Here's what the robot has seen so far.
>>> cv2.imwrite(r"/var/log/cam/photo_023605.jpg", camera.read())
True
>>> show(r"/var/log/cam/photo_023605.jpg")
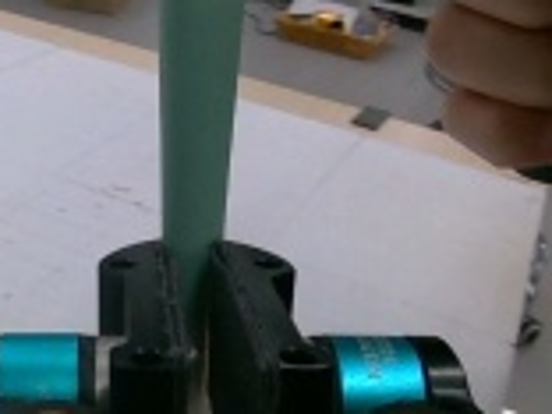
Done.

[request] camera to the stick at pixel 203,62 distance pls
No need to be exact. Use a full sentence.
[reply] From where the picture was taken, the stick at pixel 203,62 is about 89 mm away.
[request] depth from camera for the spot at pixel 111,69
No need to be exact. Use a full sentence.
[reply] Measured from the camera, the spot at pixel 111,69 is 591 mm away.
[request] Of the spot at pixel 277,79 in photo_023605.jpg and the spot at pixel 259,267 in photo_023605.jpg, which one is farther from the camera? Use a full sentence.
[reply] Ranking the spot at pixel 259,267 in photo_023605.jpg and the spot at pixel 277,79 in photo_023605.jpg by depth, the farther comes out as the spot at pixel 277,79 in photo_023605.jpg.
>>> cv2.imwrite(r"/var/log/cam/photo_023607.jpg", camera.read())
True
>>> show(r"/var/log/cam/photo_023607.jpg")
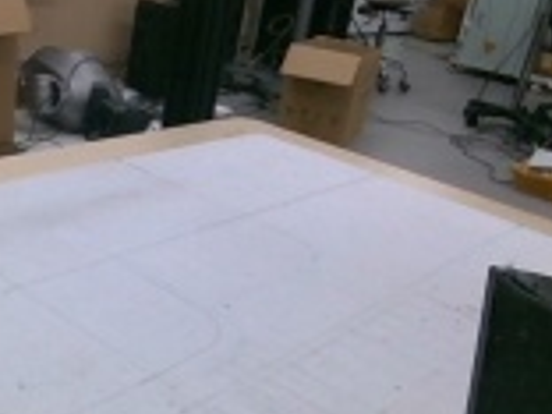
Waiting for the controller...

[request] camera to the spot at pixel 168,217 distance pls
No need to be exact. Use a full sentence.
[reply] Seen from the camera, the spot at pixel 168,217 lies at a depth of 526 mm.
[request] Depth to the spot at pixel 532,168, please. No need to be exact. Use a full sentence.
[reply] From where the picture was taken, the spot at pixel 532,168 is about 2995 mm away.
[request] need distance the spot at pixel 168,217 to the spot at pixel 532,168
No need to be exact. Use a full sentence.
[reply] From the spot at pixel 168,217 to the spot at pixel 532,168 it is 2651 mm.
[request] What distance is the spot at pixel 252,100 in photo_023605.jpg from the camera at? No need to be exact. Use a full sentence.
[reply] From where the picture was taken, the spot at pixel 252,100 in photo_023605.jpg is about 585 mm away.
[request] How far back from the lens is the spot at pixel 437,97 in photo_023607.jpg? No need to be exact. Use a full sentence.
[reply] The range from the camera to the spot at pixel 437,97 in photo_023607.jpg is 4437 mm.
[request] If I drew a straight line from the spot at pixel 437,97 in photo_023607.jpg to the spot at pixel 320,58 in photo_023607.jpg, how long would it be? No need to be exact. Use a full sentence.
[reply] A string stretched from the spot at pixel 437,97 in photo_023607.jpg to the spot at pixel 320,58 in photo_023607.jpg would measure 1499 mm.
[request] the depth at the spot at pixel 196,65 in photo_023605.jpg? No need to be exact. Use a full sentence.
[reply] Along the camera's viewing axis, the spot at pixel 196,65 in photo_023605.jpg is 89 mm out.
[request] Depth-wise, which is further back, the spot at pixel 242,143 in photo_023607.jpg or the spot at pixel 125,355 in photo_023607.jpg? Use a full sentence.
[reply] Between the spot at pixel 242,143 in photo_023607.jpg and the spot at pixel 125,355 in photo_023607.jpg, the more distant from the lens is the spot at pixel 242,143 in photo_023607.jpg.
